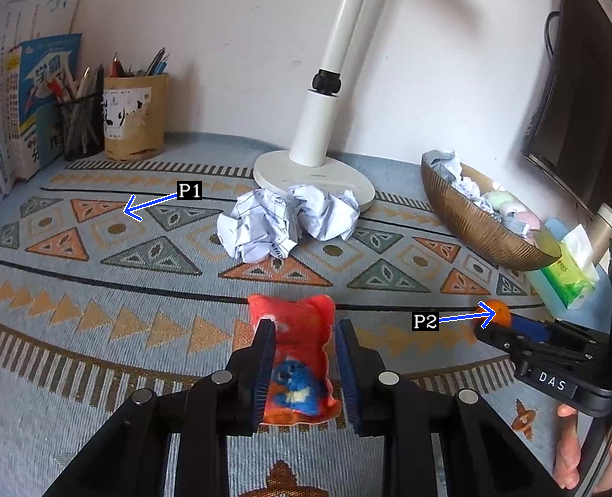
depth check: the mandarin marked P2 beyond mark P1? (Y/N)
N
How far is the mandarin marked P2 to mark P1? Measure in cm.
35.2
